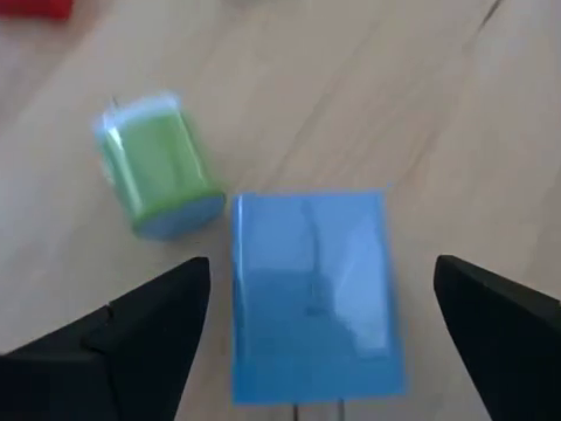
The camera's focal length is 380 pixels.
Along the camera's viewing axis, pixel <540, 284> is 132 millimeters out.
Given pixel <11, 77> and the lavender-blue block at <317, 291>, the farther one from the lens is pixel <11, 77>.
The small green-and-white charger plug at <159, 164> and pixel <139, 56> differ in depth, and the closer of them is the small green-and-white charger plug at <159, 164>.
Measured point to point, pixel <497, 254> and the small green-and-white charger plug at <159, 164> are 119 millimeters apart.
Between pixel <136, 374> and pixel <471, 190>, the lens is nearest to pixel <136, 374>.
